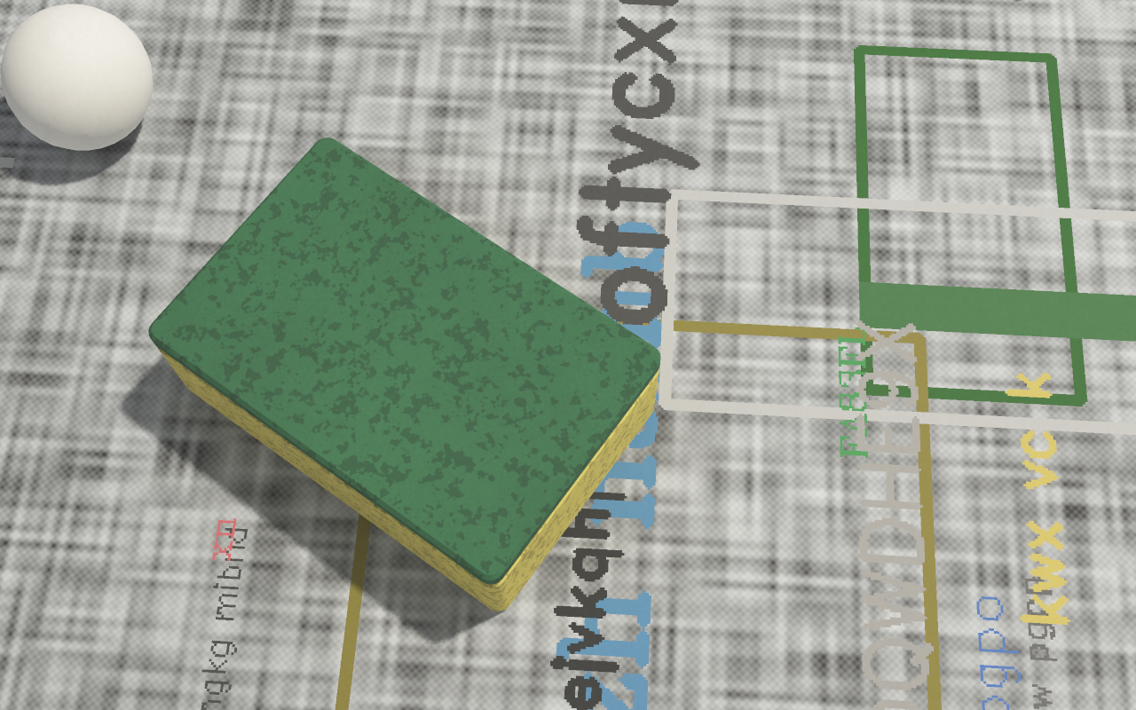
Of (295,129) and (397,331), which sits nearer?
(397,331)

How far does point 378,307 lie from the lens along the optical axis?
1.091ft

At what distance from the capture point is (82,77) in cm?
36.1

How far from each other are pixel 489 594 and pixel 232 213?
0.138 m

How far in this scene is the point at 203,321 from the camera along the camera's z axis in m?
0.332

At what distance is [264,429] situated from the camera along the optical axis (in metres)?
0.333

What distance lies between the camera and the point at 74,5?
0.370m

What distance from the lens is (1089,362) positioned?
36.4 cm

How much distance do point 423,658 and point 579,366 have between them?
8.2 centimetres

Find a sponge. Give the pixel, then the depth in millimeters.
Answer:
[412,368], 326 millimeters

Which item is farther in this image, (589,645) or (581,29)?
(581,29)

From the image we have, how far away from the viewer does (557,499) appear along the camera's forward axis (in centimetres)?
31.5

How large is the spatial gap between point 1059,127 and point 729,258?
10.5 cm

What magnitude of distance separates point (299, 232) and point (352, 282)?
0.020m

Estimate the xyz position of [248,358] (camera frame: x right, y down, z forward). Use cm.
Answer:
(-7.7, 0.1, 32.8)

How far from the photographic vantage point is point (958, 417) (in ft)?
1.177

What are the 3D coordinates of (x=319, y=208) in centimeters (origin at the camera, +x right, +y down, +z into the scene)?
(-6.3, -3.7, 34.3)

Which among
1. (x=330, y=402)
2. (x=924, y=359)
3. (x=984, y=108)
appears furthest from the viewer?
(x=984, y=108)
